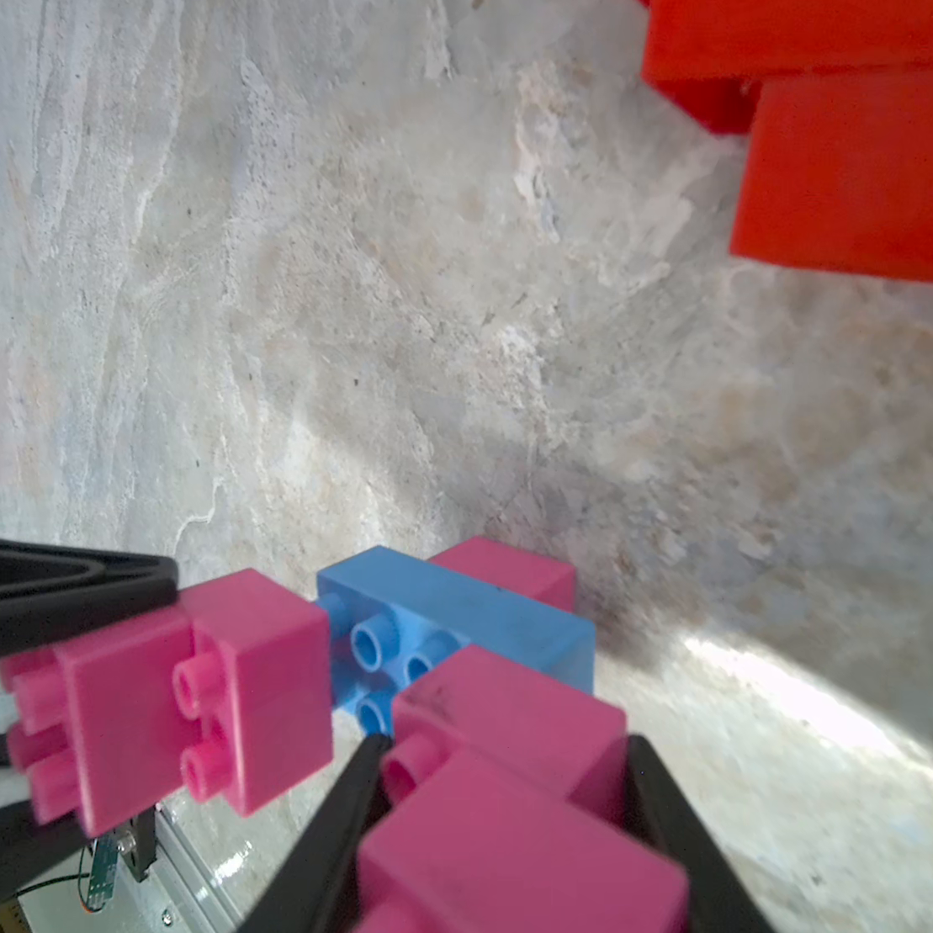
The red stepped lego assembly at (924, 71) lies to the gripper's right.
The distance from the fingertips to the small pink brick at (537, 576) is forty-one millimetres.
The separation between the fingertips and the longer blue brick at (402, 607) measures thirty-six millimetres.
Along the gripper's pointing direction, the red stepped lego assembly at (924, 71) lies ahead of the fingertips by six millimetres.
For the fingers to point right at the red stepped lego assembly at (924, 71), the wrist-cam view says move up.
